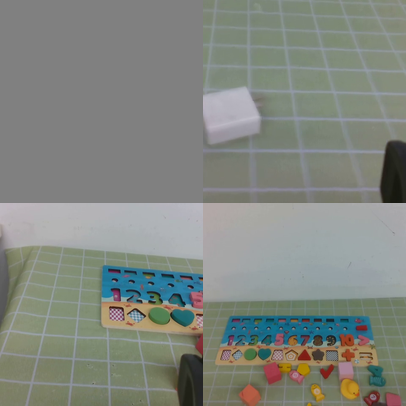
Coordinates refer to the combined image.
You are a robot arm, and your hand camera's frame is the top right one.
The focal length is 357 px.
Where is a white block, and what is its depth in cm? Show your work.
Pixel: (229, 114)
Edge pixels: (203, 120), (256, 107)
Size in pixels = sqrt((256 - 203)^2 + (120 - 107)^2) = 55 px
Actual size ≈ 4.5 cm
Depth = focal length * actual size / size in pixels = 357 * 4.5 / 55 = 29.2 cm
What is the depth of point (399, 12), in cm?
45.5
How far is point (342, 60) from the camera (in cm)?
38.2
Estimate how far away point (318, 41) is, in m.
0.401
